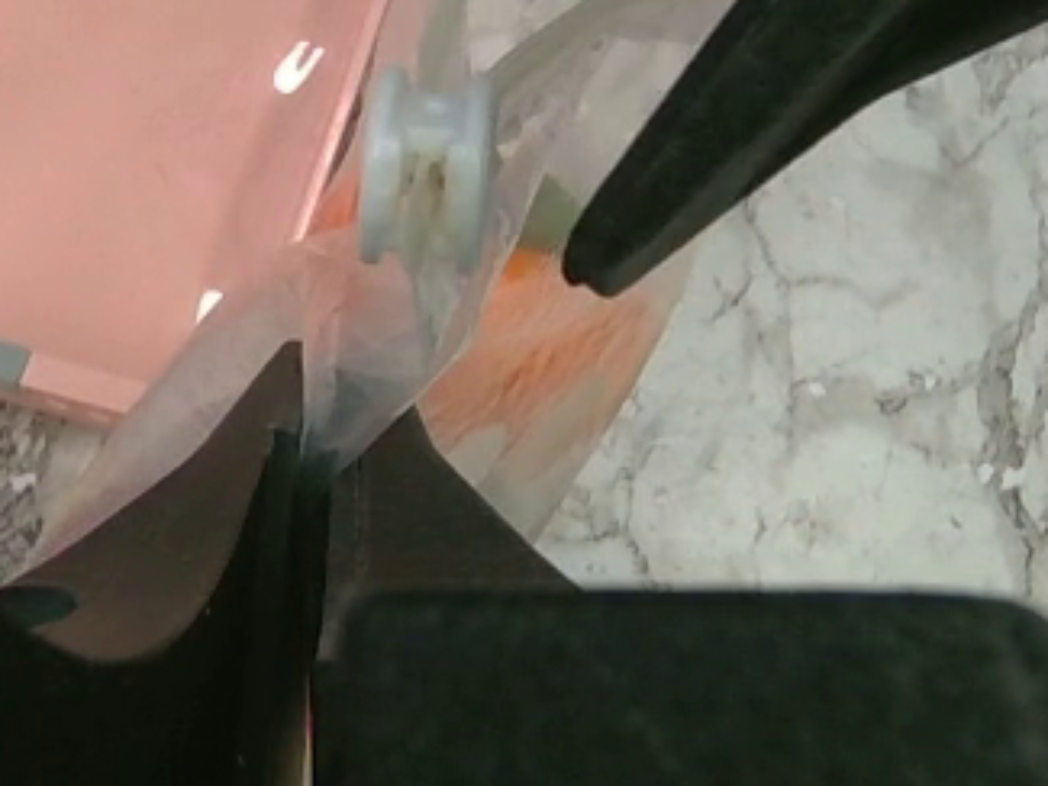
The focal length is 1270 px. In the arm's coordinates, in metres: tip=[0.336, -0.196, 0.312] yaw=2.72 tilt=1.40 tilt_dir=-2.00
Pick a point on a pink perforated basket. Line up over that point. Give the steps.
Pink perforated basket: at (8, 98)
Where the gripper would land: (297, 734)
Gap right in the image ~ -0.121 m
Gap up in the image ~ 0.232 m
Image right, in the arm's axes = (cos(yaw), sin(yaw)) = (cos(2.72), sin(2.72)) = (-0.912, 0.409)
Image up, in the arm's axes = (-sin(yaw), cos(yaw)) = (-0.409, -0.912)
Move = gap right * image right + gap up * image up = -0.121 * (-0.912, 0.409) + 0.232 * (-0.409, -0.912) = (0.015, -0.261) m
Goal = tip + move = (0.336, -0.196) + (0.015, -0.261) = (0.351, -0.457) m
Length of the move = sqrt(0.015**2 + (-0.261)**2) = 0.261 m
Lined up before the move (within 0.02 m)? 0.261 >= 0.02, so no
